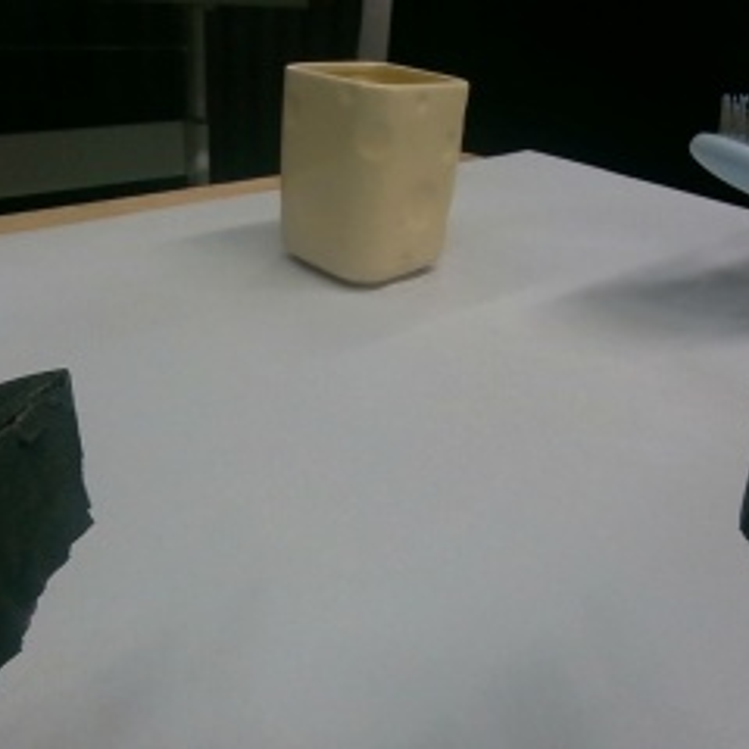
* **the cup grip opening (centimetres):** 9.9
